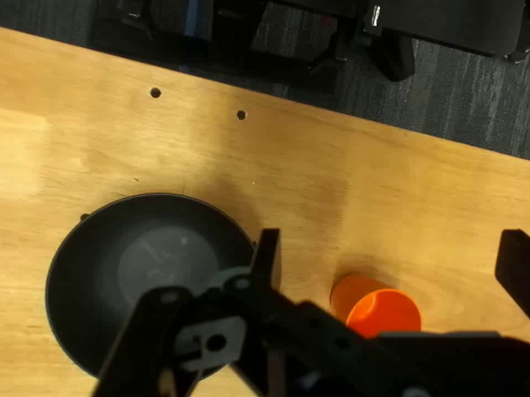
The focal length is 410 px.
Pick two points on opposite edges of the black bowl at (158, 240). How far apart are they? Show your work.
Physical size ≈ 15.9 cm
Opposite edges: (50, 325), (212, 206)
Size in the image = √((212 - 50)² + (325 - 206)²) = 201 px
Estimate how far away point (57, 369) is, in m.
0.39
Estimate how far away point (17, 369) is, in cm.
38.2
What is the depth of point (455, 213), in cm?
46.7
